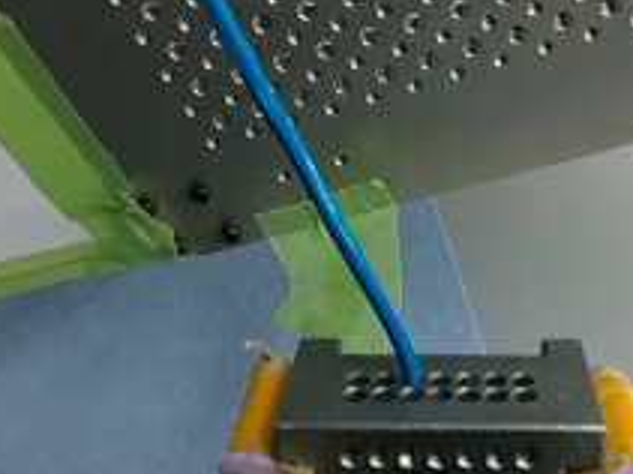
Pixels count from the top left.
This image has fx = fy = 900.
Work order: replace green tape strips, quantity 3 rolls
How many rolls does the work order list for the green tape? The work order lists 3 rolls.
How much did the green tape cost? Can't tell from the photo.
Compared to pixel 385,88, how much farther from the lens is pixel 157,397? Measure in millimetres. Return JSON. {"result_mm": 244}
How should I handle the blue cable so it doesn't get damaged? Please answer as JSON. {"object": "blue cable", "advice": ["hold it gently", "avoid sharp bends", "do not yank it"]}
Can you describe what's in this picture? A blue cable runs down to a dark block with rows of holes, in front of a grey metal panel with many small holes, green tape and a blue surface.
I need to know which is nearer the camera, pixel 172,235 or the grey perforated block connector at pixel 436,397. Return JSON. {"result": "grey perforated block connector at pixel 436,397"}
